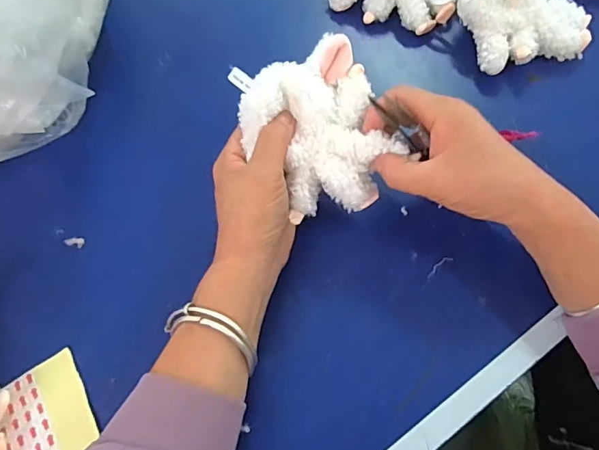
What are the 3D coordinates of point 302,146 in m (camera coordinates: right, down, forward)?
(0.003, -0.059, 0.333)

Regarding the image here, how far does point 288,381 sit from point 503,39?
0.355 meters

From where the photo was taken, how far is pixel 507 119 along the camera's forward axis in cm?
40.9

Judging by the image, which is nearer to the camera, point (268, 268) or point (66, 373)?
point (268, 268)

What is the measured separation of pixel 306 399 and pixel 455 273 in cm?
14.8

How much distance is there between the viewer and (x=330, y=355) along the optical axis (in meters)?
0.352

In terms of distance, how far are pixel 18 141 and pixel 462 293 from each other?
38.3cm

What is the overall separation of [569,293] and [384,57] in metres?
0.283

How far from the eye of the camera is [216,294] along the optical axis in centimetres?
32.4

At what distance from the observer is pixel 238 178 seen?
0.332m

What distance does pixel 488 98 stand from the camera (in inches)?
16.41

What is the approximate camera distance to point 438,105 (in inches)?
11.95

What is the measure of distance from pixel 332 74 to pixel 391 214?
12.7 centimetres

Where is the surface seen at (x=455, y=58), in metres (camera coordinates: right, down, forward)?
(0.159, -0.170, 0.439)

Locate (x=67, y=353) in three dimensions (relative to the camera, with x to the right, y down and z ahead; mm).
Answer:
(-176, 96, 379)

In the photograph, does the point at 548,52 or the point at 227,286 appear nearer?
the point at 227,286

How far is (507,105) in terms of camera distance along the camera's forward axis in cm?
41.2

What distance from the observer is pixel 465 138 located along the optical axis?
11.39 inches

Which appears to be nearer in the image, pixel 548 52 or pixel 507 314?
pixel 507 314

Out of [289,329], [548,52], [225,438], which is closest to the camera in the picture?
[225,438]

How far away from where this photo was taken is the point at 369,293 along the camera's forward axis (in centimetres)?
36.3

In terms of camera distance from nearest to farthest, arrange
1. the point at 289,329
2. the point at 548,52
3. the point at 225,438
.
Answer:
the point at 225,438 < the point at 289,329 < the point at 548,52

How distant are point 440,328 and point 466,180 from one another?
0.119 metres
